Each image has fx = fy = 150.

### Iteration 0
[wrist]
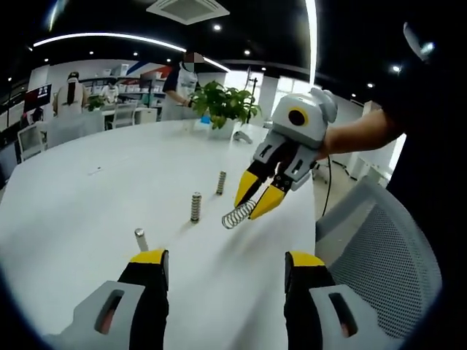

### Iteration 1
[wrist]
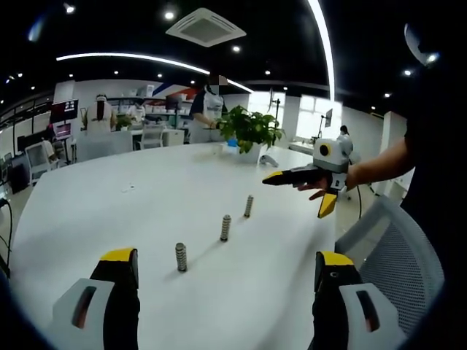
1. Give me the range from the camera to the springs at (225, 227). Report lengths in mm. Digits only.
278
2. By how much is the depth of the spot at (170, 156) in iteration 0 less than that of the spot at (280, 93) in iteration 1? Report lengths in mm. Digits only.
4206
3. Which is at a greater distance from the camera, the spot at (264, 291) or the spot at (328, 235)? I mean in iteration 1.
spot at (328, 235)
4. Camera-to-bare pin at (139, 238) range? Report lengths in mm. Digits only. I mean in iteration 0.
146
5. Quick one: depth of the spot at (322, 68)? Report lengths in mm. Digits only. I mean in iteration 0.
2867
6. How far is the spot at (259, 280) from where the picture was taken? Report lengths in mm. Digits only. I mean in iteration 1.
204
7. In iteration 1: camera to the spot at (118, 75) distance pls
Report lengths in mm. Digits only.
2913
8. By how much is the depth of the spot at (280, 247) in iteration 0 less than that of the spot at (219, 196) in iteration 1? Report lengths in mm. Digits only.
232
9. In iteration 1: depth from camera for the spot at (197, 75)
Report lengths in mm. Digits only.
4531
